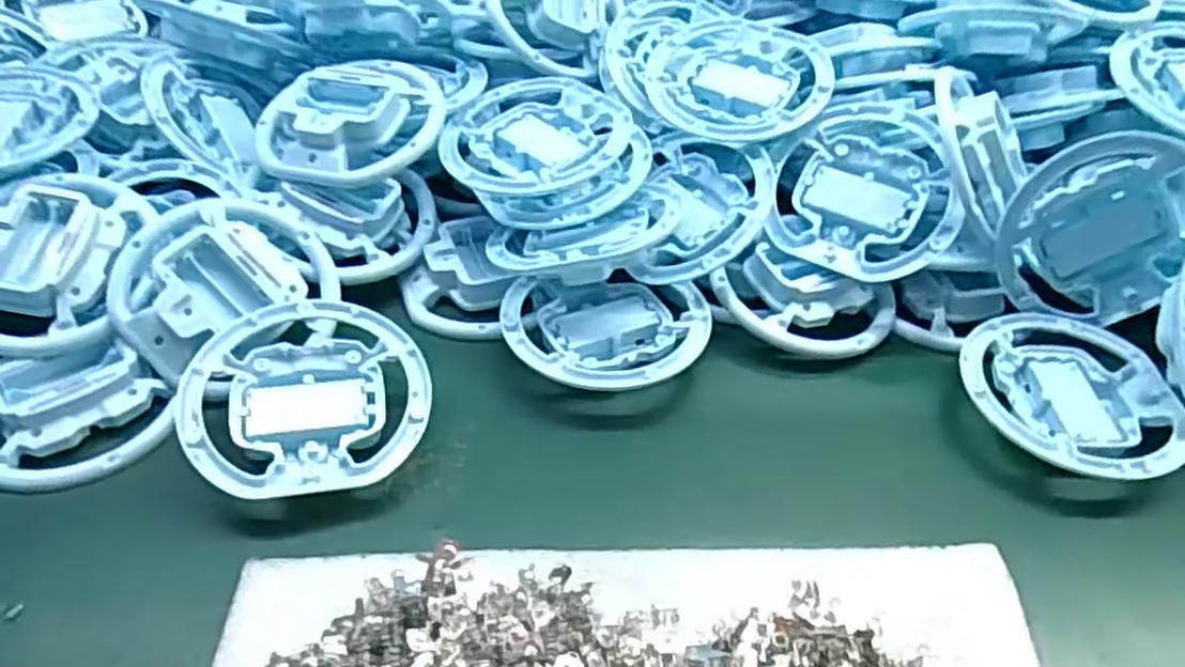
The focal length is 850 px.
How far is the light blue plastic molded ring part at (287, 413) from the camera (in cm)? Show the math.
Endpoints: (174, 400), (433, 400)
Real size ≈ 11.6 cm
Apparent size = 433 − 174 = 259 px
Depth = focal length × real size / apparent size = 850 × 11.6 / 259 = 38.1 cm
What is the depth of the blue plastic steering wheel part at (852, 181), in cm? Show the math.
Endpoints: (768, 217), (965, 216)
Real size ≈ 10.6 cm
Apparent size = √((965 − 768)² + (217 − 216)²) = 197 px
Depth = focal length × real size / apparent size = 850 × 10.6 / 197 = 45.7 cm
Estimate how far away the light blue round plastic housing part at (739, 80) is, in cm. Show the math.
Endpoints: (642, 79), (835, 79)
Real size ≈ 11.3 cm
Apparent size = 835 − 642 = 193 px
Depth = focal length × real size / apparent size = 850 × 11.3 / 193 = 49.8 cm
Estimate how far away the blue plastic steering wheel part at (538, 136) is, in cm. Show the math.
Endpoints: (444, 169), (627, 108)
Real size ≈ 10.7 cm
Apparent size = √((627 − 444)² + (169 − 108)²) = 193 px
Depth = focal length × real size / apparent size = 850 × 10.7 / 193 = 47.1 cm
